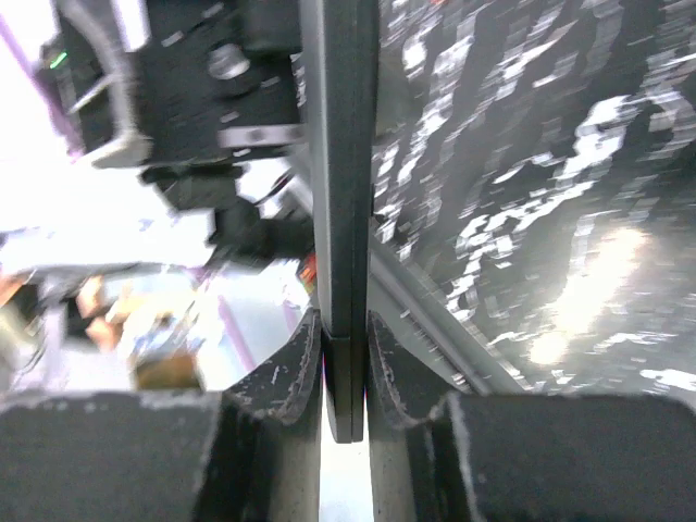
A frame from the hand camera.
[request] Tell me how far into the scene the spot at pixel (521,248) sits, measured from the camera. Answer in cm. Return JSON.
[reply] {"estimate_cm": 33.0}
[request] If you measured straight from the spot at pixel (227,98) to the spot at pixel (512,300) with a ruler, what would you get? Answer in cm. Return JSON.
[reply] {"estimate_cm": 25.3}
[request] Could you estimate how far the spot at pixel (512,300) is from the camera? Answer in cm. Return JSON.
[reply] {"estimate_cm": 33.6}
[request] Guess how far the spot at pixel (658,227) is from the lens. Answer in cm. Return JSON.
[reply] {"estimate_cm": 25.5}
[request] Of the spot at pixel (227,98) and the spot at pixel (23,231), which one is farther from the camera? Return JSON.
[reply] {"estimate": "spot at pixel (23,231)"}
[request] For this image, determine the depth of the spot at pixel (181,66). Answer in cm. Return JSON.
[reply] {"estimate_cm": 19.5}
